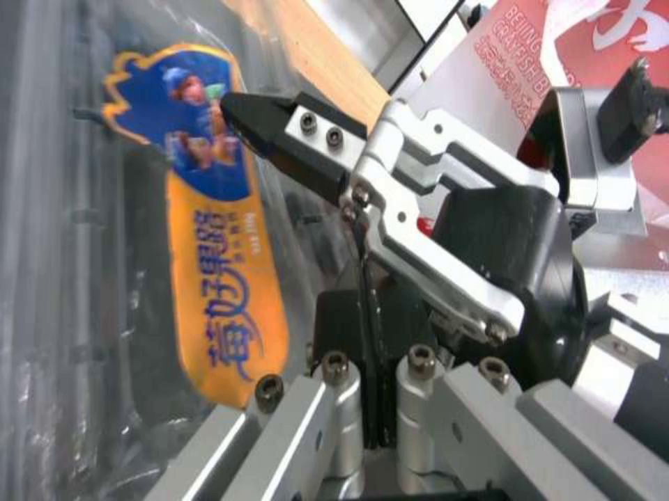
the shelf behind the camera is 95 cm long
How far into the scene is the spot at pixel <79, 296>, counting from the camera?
119 millimetres
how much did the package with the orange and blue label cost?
i can't tell its price from the photo.
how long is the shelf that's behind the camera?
95 cm
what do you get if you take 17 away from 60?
60 minus 17 is 43.
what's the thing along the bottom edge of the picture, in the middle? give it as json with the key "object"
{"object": "gripper"}
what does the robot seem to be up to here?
handling packaged goods
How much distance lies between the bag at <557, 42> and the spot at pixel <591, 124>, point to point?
113 millimetres
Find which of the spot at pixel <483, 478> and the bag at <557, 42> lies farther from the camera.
The bag at <557, 42>
